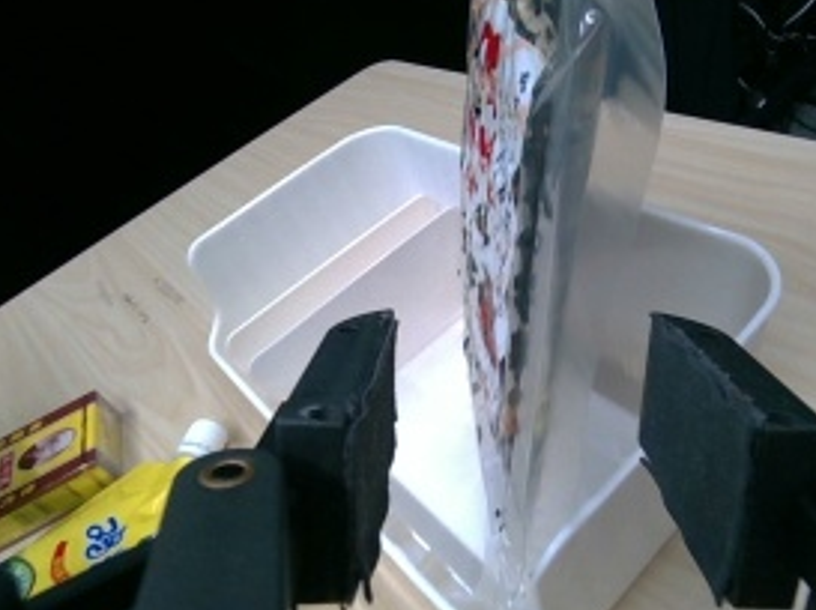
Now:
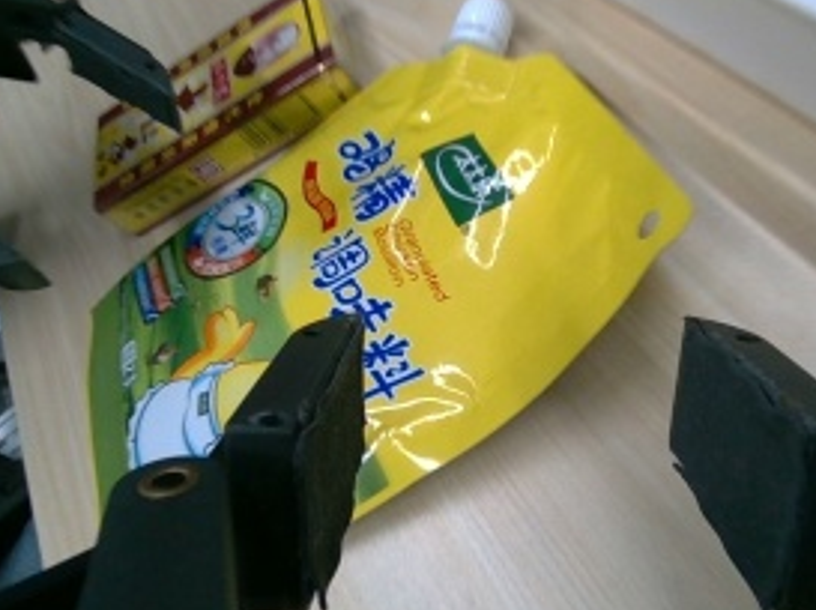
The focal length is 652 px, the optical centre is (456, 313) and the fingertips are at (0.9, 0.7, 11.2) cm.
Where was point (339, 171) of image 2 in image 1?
[82, 550]
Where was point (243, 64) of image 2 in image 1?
[26, 458]
